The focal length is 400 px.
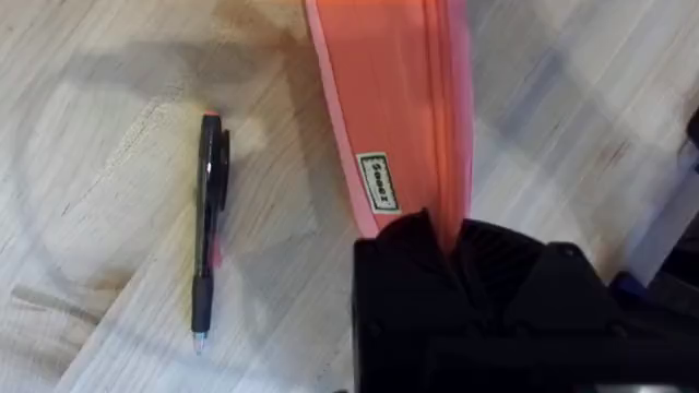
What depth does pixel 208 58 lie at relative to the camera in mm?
224

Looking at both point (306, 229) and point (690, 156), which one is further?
point (690, 156)

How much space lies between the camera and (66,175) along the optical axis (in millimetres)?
213

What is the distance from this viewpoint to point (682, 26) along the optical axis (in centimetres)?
32.0

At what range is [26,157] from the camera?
0.678 feet

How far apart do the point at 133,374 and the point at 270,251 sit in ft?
0.355

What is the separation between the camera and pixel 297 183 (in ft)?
0.818

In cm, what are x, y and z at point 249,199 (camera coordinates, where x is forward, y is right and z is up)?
(24.2, -5.9, 0.1)

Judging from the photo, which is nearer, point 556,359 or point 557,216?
point 556,359

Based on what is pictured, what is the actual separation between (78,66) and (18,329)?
0.480ft

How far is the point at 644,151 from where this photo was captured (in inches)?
12.94

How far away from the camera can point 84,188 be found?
0.709 ft

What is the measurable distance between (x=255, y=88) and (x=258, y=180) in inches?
2.13

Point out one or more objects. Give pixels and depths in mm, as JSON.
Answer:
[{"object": "black pen", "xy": [210, 231], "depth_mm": 231}]

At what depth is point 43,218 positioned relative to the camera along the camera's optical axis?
0.213 meters

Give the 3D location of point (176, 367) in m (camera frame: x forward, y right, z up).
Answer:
(0.245, -0.105, -0.103)

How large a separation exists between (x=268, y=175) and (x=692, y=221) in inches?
14.97

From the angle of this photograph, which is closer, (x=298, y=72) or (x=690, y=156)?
(x=298, y=72)
